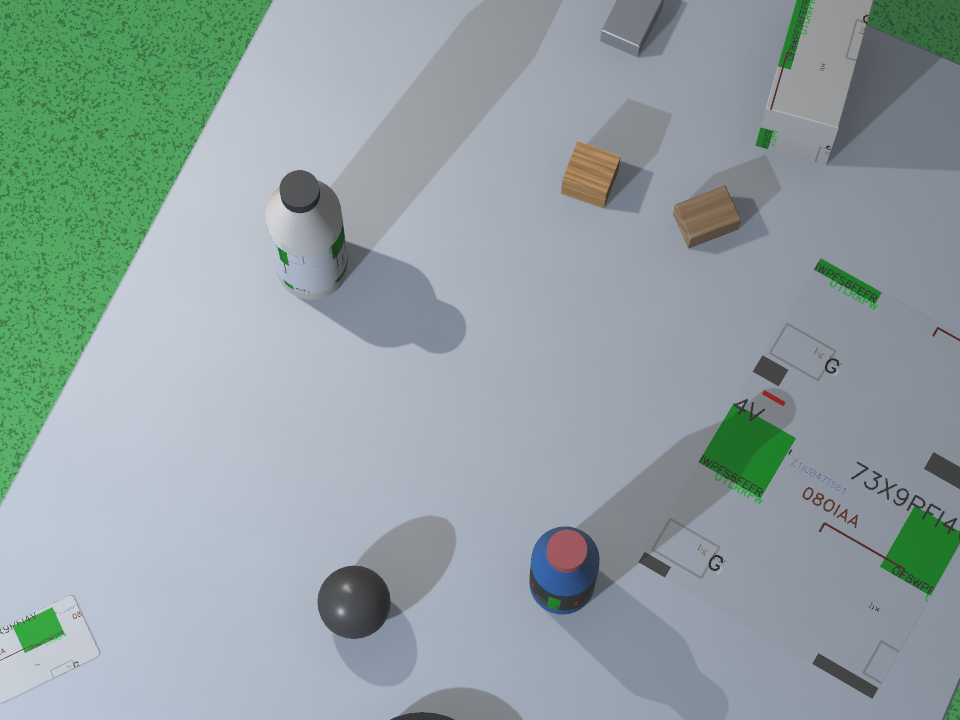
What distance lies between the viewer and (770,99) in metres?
2.124

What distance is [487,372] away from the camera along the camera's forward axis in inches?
84.26

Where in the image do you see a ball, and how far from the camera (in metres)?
(354, 602), 2.027 metres

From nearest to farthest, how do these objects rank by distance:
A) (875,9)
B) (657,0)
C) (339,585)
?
(339,585) < (657,0) < (875,9)

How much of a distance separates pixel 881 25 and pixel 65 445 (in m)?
1.201

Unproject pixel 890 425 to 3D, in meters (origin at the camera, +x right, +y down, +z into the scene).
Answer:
(0.329, 0.052, 2.128)

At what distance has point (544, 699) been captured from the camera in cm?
206.2

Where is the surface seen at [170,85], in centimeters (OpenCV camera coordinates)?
(-33.8, -30.0, 290.4)

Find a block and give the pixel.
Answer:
[706, 216]

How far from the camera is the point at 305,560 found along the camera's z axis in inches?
82.43

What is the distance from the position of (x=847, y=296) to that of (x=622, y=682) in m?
0.369

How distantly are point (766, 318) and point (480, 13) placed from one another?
1.167ft

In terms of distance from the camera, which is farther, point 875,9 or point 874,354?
point 875,9

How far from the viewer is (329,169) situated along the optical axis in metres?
2.192

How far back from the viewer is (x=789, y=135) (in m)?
2.159

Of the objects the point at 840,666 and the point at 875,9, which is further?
the point at 875,9

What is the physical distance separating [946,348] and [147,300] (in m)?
0.649

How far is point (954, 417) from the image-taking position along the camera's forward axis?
2.130 meters

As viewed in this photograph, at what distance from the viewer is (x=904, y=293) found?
216.1 cm
